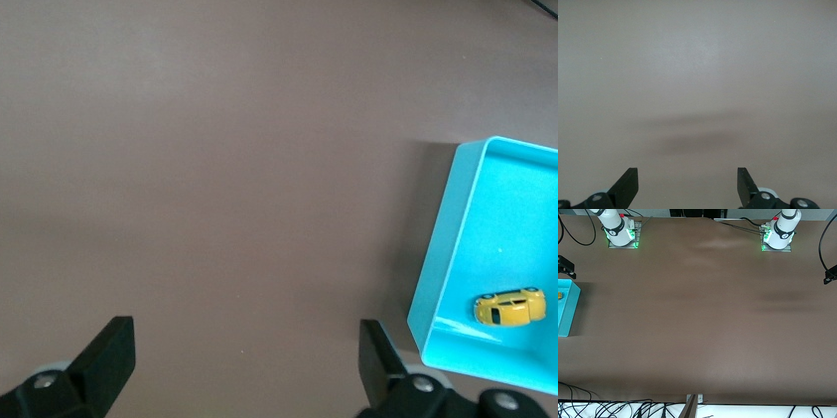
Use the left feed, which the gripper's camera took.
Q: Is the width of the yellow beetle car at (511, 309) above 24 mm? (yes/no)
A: yes
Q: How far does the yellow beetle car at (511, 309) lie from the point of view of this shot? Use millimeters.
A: about 578 mm
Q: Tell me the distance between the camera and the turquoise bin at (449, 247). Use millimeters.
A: about 490 mm
